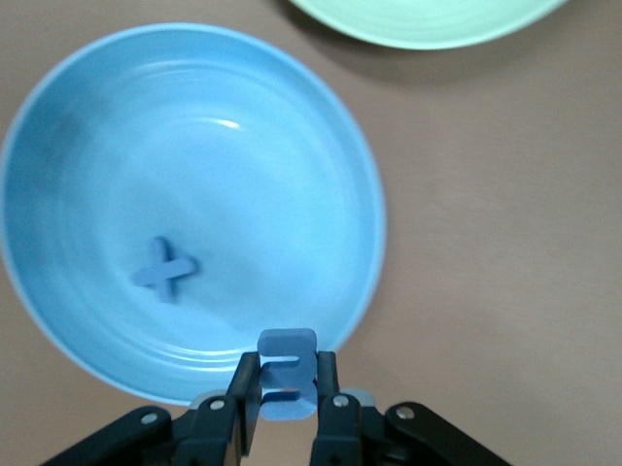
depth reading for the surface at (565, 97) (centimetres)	21
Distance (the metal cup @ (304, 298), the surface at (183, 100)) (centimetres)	Metal cup not found.
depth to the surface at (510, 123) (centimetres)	21
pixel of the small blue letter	(289, 386)
